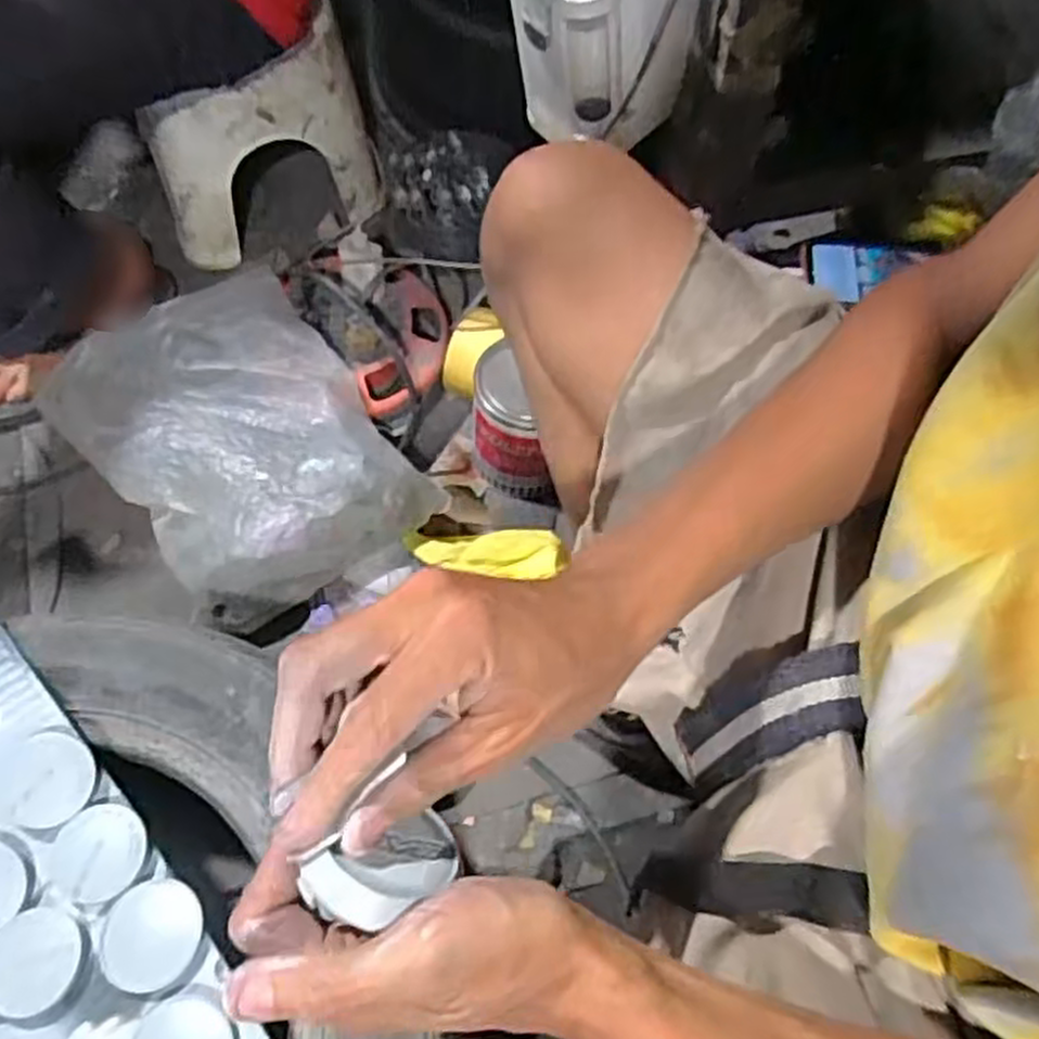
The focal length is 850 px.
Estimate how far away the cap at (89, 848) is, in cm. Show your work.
Edges: (44, 854), (147, 854)
True size: about 6.5 cm
Size in the image = 147 - 44 = 103 px
Distance = focal length * true size / size in the image = 850 * 6.5 / 103 = 53.6 cm
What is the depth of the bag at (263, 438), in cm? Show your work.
Edges: (138, 317), (345, 574)
True size: about 29.8 cm
Size in the image = sqrt((345 - 138)^2 + (574 - 317)^2) = 330 px
Distance = focal length * true size / size in the image = 850 * 29.8 / 330 = 76.8 cm
